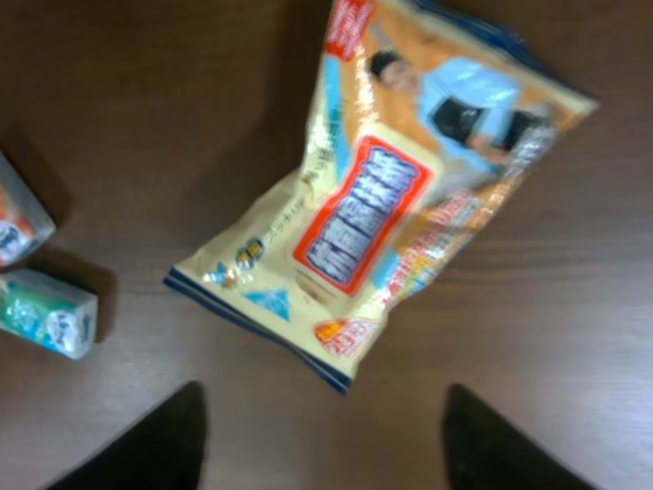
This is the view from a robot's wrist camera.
### Not the pixel distance, the real one: how far is the point at (502, 407) from the point at (536, 407) in meters? Just the number.
0.021

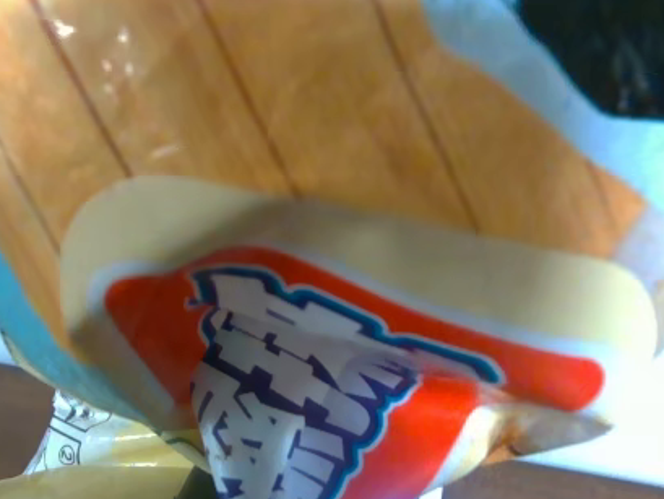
### Not the pixel distance, the real one: how far is the point at (226, 447) from the point at (612, 472) in meters? Just the number.
0.304

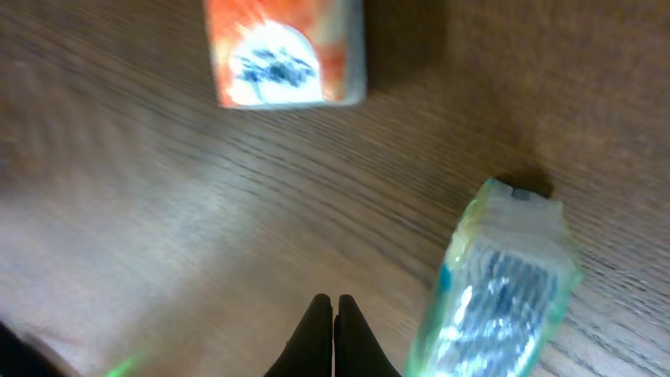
### Not the pixel distance, the real one: how far is the point at (622, 96) from the point at (98, 80) in meters? Just the number.
0.240

